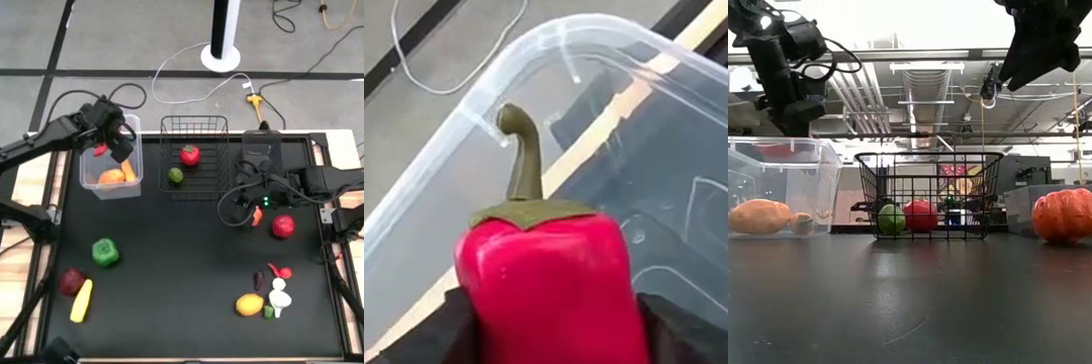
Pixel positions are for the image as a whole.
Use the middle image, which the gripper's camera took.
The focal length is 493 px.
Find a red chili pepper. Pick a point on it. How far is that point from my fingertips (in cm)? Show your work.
Where the fingertips would meet: pixel (559, 312), depth ~ 11.0 cm
Red chili pepper: pixel (546, 328), depth ~ 9.0 cm
Forward = object depth - fingertip depth = 9.0 - 11.0 = -2.0 cm
Right of the fingertips ~ -0.4 cm
Down from the fingertips ~ -0.1 cm
Distance = sqrt(forward**2 + right**2 + down**2) = sqrt((-2.0)**2 + (-0.4)**2 + (-0.1)**2) = 2.0 cm
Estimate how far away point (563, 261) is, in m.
0.09
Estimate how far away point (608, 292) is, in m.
0.09
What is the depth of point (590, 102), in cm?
18.1
